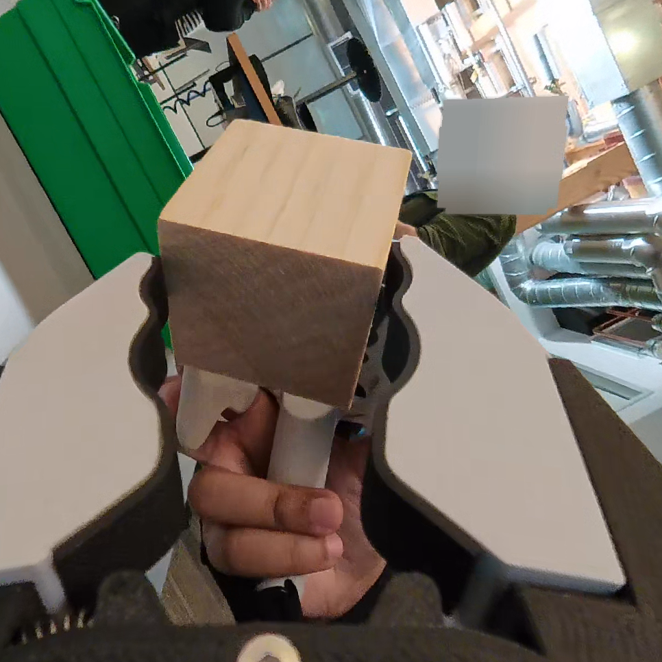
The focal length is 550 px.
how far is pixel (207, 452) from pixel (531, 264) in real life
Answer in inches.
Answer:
174.8 in
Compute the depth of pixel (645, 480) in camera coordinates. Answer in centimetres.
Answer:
7.7 cm
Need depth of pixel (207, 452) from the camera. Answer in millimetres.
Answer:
241 mm
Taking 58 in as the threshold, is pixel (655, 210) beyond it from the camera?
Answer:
yes
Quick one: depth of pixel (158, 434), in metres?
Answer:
0.077 m
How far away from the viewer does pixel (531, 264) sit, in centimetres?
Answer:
436.4 cm
